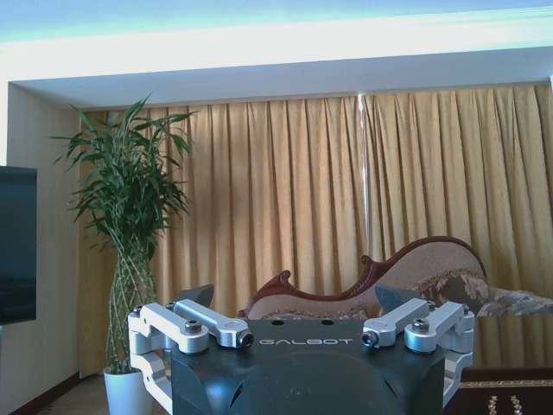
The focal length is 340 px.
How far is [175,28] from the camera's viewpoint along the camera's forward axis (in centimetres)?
218.9

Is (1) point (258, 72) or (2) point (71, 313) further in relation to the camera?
(2) point (71, 313)

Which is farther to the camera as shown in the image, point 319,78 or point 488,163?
point 488,163

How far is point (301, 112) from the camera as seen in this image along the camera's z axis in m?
3.02

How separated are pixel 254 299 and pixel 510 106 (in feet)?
9.10

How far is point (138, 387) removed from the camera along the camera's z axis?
207.7cm

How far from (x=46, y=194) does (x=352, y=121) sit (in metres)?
2.56

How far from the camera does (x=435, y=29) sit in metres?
2.21

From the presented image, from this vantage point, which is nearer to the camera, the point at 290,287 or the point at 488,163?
the point at 290,287

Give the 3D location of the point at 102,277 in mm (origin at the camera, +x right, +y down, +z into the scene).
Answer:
(-1521, 564, 2926)

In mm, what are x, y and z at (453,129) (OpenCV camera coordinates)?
(1546, -731, 2984)

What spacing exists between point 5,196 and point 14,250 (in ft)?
1.08

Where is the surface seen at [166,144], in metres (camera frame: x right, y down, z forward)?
(-0.994, -0.598, 3.020)

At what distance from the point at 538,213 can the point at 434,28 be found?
1.84 metres

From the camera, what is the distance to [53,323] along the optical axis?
2604 mm

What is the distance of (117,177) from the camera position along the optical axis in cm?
219.2

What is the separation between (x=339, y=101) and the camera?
118.63 inches

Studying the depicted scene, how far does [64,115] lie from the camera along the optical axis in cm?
285.3

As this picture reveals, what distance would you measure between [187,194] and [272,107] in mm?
1081

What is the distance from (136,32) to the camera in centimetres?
220.9

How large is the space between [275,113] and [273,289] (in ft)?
5.14
